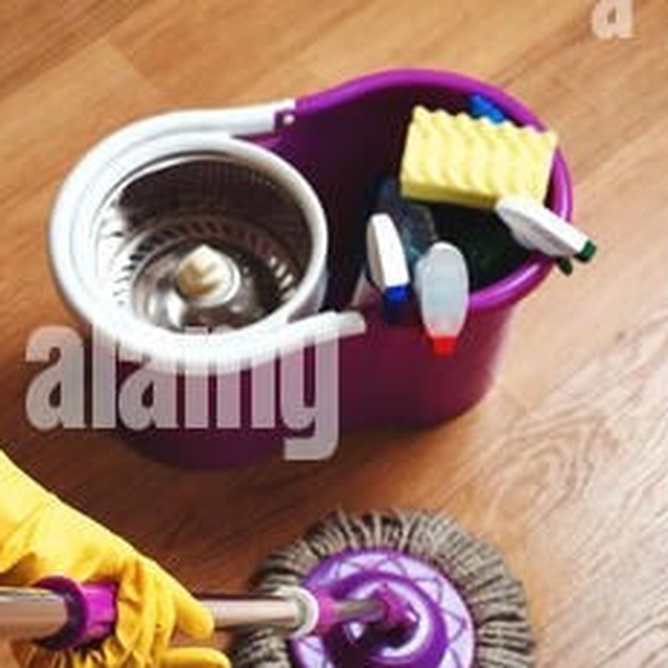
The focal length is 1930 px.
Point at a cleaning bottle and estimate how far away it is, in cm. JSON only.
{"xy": [443, 296], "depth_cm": 143.3}
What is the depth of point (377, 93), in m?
1.55
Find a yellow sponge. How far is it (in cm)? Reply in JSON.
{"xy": [475, 160], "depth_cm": 147.6}
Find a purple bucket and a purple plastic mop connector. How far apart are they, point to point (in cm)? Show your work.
Purple bucket: at (383, 348), depth: about 152.8 cm
Purple plastic mop connector: at (391, 643), depth: about 157.9 cm
Difference in the image plane: about 23.9 cm
Depth difference = 157.9 - 152.8 = 5.1 cm
Total distance = sqrt(difference in the image plane^2 + depth difference^2) = sqrt(23.9^2 + 5.1^2) = 24.4 cm
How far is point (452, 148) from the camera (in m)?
1.48
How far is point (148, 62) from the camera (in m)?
1.82
